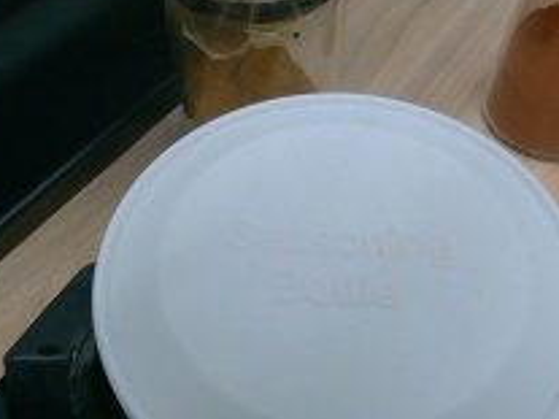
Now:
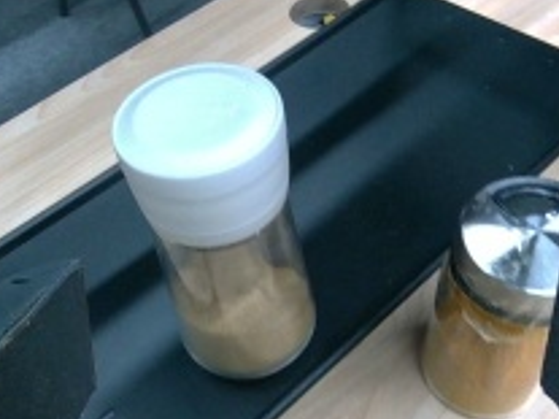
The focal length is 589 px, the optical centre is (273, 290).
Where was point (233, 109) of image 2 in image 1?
out of view
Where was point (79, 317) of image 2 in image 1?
on the gripper
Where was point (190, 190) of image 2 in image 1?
out of view
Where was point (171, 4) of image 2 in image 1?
out of view
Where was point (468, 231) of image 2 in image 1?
out of view
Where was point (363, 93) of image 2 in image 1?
out of view
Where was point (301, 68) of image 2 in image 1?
out of view
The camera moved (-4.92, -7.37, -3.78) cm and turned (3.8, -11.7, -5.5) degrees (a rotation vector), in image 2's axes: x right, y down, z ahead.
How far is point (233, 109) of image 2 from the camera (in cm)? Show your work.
In image 1: out of view, so can't triangulate
Estimated depth ≈ 19.6 cm
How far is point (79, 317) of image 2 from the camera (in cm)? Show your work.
In image 1: it moves with the camera, so can't triangulate
Estimated depth ≈ 10.0 cm
